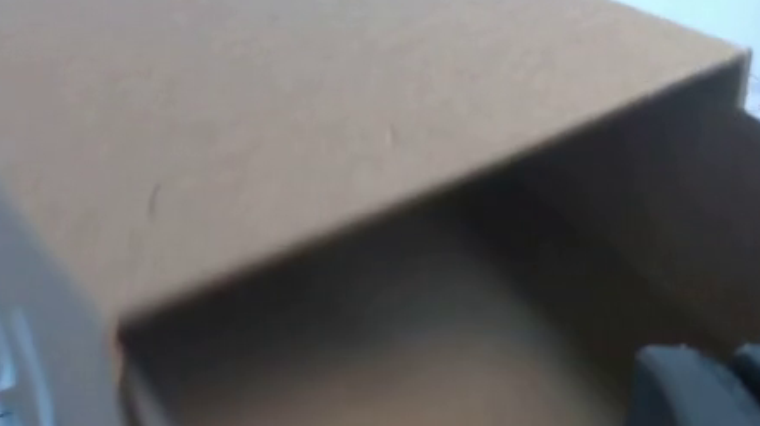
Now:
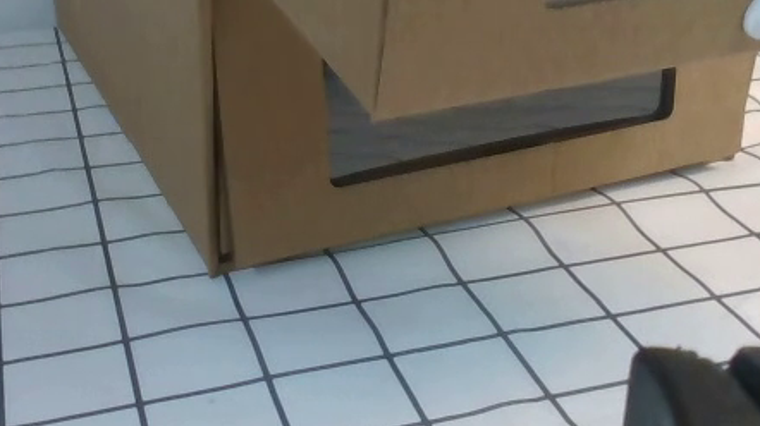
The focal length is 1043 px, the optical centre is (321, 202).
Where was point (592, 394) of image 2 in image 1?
out of view
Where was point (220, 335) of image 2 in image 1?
out of view
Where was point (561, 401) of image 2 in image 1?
out of view
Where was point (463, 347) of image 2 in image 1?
out of view
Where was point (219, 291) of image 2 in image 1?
out of view
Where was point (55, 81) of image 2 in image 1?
out of view
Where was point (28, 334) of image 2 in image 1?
out of view
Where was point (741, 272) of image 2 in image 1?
out of view
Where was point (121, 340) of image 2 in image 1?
out of view
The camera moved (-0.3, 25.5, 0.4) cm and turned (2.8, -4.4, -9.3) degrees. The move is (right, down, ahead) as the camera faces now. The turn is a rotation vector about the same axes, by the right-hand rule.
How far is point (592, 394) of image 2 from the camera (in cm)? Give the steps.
Match in image 1: out of view, so can't triangulate
Depth by eye ≈ 38.0 cm
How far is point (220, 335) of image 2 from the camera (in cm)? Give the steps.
Match in image 1: out of view, so can't triangulate
Depth by eye ≈ 41.4 cm
